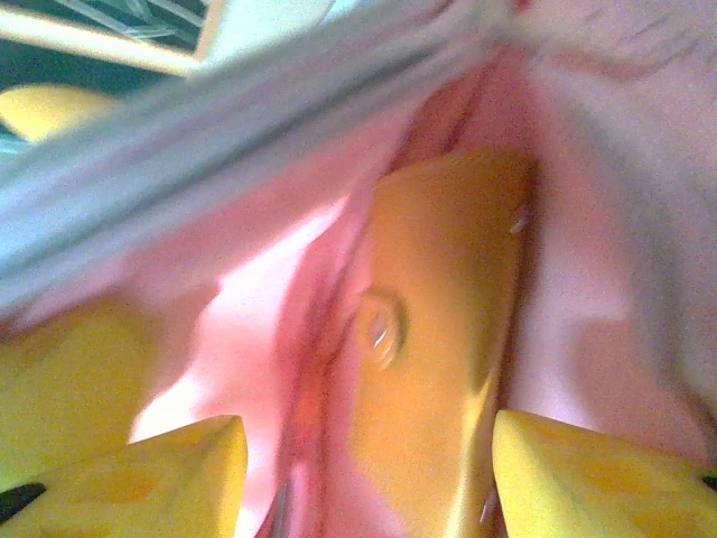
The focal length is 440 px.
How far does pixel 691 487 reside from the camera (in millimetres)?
60

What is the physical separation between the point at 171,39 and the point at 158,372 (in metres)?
0.489

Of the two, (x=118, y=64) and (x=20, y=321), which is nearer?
(x=20, y=321)

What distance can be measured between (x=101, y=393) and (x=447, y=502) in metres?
0.077

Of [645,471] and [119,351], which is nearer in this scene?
[645,471]

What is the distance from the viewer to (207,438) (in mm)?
78

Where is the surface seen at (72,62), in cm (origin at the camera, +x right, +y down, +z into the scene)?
(-31.7, -23.4, 48.6)

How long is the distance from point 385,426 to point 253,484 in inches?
2.08

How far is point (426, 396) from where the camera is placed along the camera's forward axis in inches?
4.11

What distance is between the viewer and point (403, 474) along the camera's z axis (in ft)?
0.358

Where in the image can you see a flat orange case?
[448,336]

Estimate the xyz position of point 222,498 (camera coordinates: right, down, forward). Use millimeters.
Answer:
(-24, 40, 79)

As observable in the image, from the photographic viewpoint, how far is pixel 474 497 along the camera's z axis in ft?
0.323

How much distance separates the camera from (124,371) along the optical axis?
0.088m

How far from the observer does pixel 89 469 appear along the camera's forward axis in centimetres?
6.8

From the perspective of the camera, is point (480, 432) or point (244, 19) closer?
point (480, 432)

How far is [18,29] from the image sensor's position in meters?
0.437

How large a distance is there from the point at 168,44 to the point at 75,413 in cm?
50.6
